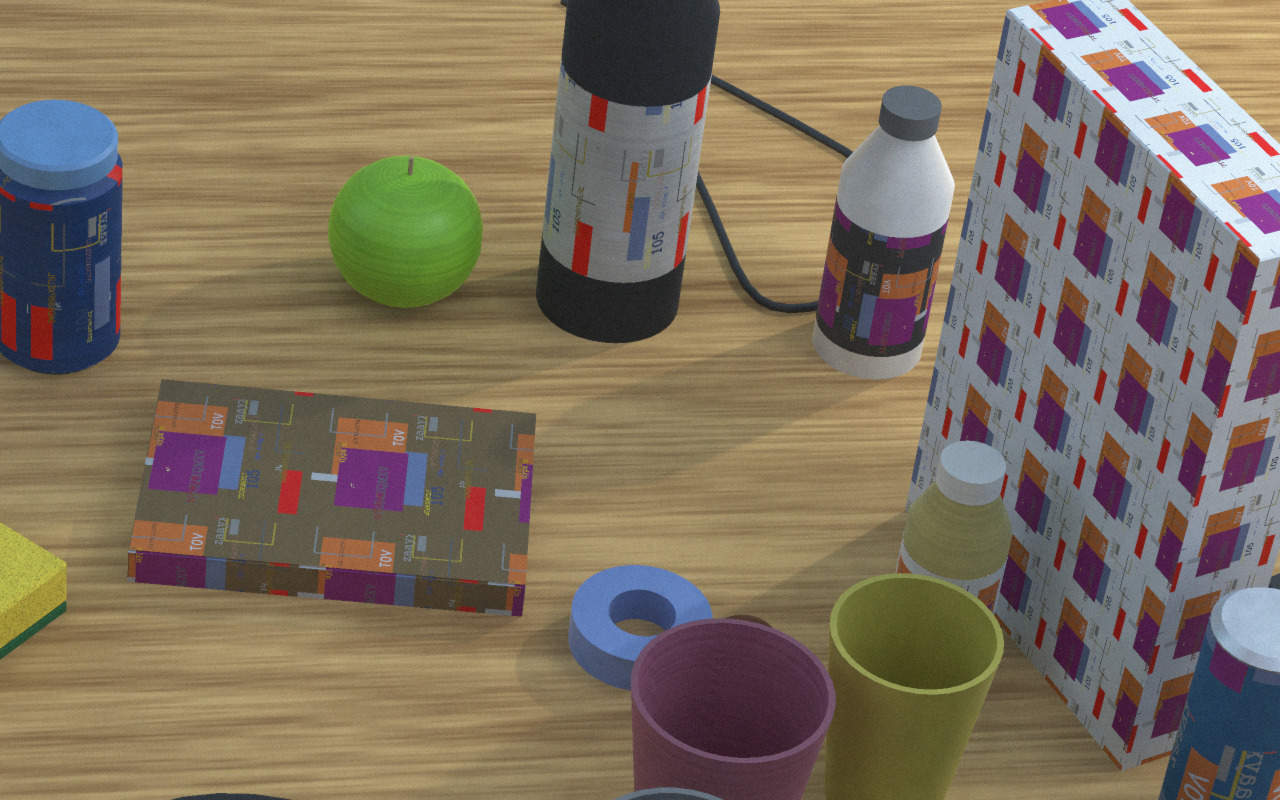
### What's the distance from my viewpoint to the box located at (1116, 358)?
1.55 m

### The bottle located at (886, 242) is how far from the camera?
1.78 m

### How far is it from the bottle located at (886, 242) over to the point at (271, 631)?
0.38 m

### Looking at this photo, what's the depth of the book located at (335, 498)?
1.69 m

